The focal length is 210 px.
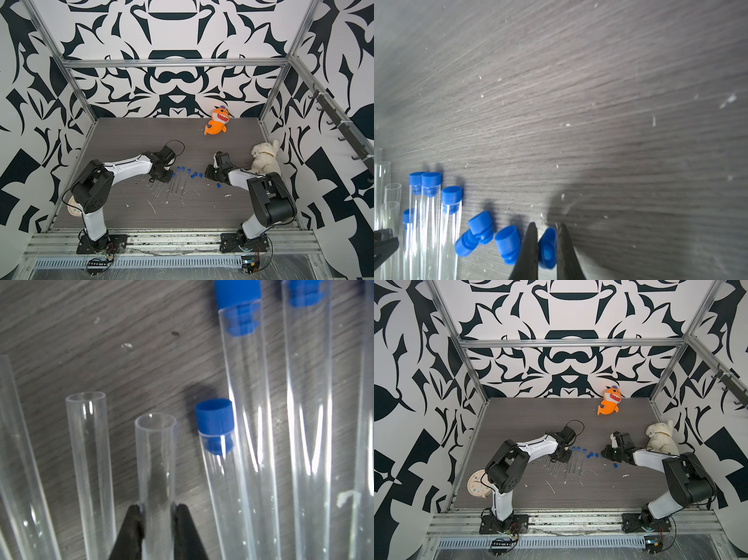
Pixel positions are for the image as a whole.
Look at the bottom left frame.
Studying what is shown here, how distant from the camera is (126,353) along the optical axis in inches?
3.33

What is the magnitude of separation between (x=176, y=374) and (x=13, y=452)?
80mm

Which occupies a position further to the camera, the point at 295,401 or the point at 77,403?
the point at 295,401

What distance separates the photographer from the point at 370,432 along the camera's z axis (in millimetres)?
121

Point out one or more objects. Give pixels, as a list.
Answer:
- clear open-mouthed test tube (157,464)

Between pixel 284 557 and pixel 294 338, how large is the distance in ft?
0.36

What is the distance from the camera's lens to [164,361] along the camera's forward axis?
0.292 feet

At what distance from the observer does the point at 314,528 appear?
0.434ft

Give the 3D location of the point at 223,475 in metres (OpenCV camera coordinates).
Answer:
(0.017, 0.025, 0.112)

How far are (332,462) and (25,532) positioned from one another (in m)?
0.16

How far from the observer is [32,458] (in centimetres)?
8.9

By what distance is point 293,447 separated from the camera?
115 millimetres

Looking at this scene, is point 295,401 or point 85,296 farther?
point 295,401

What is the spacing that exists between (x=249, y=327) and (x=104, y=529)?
11.0 centimetres

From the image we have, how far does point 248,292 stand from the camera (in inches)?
3.08

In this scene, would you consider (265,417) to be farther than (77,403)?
Yes

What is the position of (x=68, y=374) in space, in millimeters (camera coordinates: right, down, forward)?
(-50, -18, 82)

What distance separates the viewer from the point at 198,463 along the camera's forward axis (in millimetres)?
108
